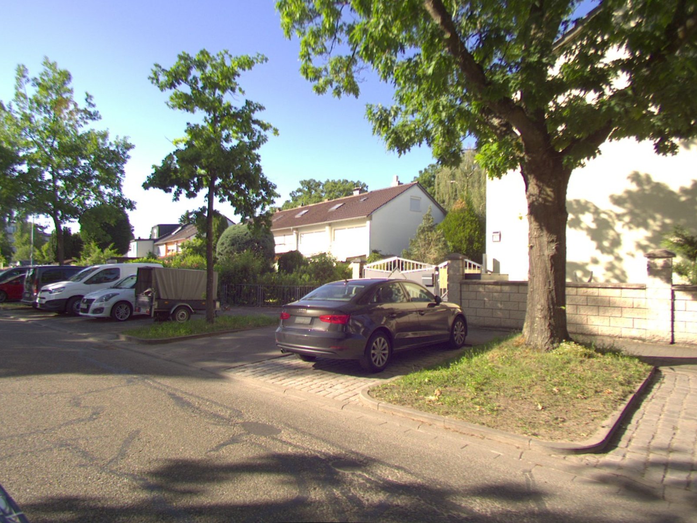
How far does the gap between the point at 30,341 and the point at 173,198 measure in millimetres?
4410

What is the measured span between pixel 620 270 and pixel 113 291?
47.2 ft

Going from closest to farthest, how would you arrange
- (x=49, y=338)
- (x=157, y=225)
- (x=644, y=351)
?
(x=644, y=351) → (x=49, y=338) → (x=157, y=225)

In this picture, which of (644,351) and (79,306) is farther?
(79,306)

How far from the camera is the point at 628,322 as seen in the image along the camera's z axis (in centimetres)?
916

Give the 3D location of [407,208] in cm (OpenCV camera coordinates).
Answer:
(446, -389, 3339)

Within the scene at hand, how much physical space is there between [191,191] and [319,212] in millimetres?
28276

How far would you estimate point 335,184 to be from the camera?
223 feet

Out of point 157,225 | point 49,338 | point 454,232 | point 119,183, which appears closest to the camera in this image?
point 49,338

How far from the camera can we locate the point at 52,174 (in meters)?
19.0

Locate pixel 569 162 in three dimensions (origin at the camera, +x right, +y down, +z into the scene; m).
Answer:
(3.21, -1.41, 6.54)

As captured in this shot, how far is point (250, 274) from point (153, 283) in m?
6.61

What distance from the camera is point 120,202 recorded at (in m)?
19.7

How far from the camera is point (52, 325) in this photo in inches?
478

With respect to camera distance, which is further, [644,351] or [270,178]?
[270,178]

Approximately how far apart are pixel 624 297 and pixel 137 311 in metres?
12.3

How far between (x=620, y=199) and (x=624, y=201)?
10 centimetres

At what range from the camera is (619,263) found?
11641 millimetres

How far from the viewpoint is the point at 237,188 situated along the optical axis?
11520 mm

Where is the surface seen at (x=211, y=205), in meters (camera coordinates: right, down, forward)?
(-3.60, -1.42, 11.19)

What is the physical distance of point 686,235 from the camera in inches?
388

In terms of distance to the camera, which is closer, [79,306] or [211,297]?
[211,297]

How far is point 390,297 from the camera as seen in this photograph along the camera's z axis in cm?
736
